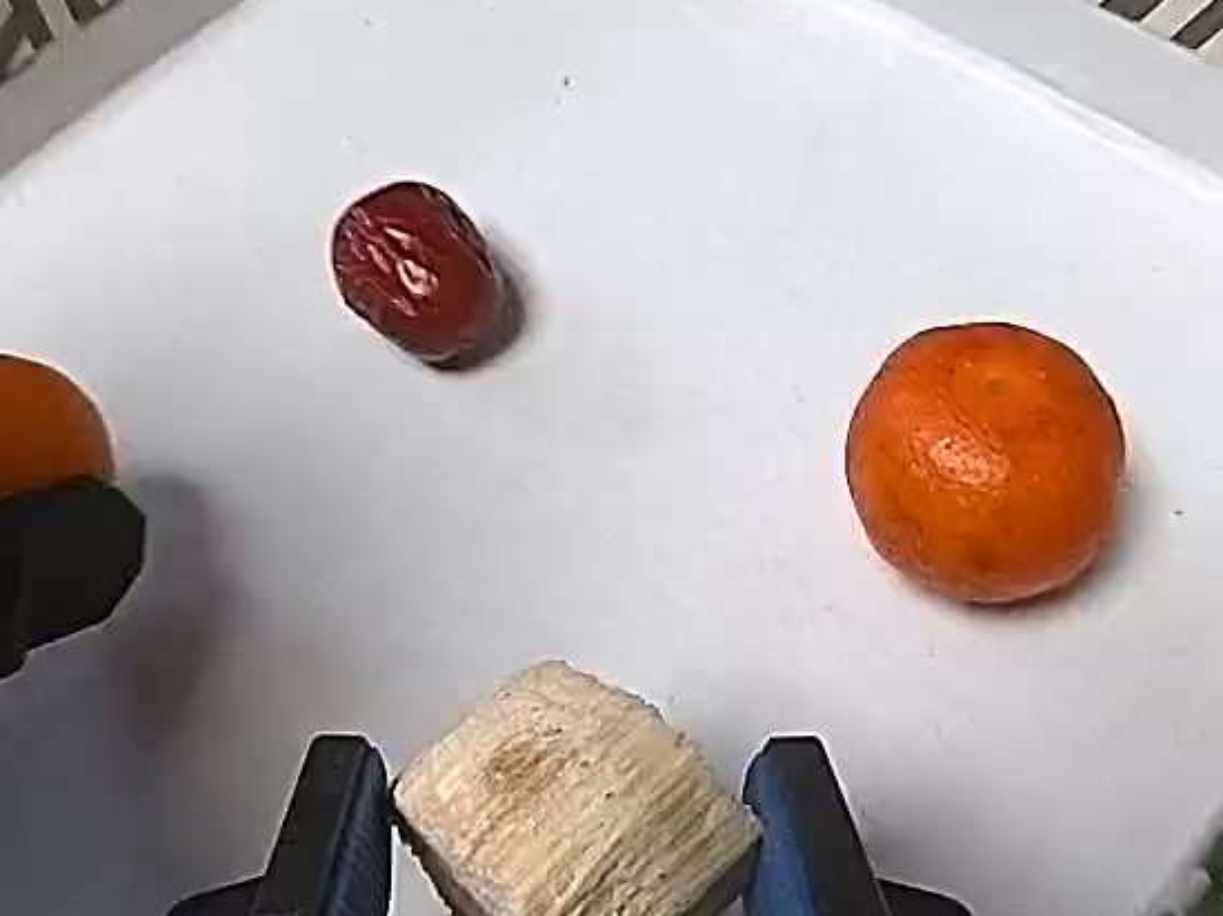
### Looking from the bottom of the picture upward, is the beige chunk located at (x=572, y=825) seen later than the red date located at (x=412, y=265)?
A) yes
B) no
B

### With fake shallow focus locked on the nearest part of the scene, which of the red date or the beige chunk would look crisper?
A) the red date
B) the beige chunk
B

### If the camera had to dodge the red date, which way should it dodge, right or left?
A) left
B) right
B

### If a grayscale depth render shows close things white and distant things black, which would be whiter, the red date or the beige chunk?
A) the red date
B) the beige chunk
B

